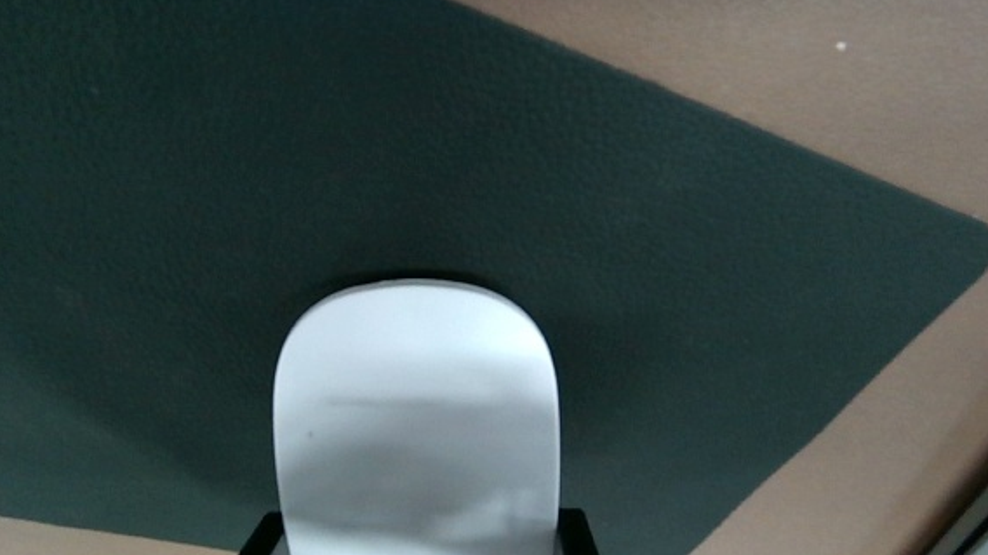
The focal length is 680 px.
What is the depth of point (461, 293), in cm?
13.2
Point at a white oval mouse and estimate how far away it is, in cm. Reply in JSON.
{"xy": [418, 401], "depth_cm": 13.7}
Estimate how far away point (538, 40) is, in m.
0.111
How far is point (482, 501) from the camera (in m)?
0.145
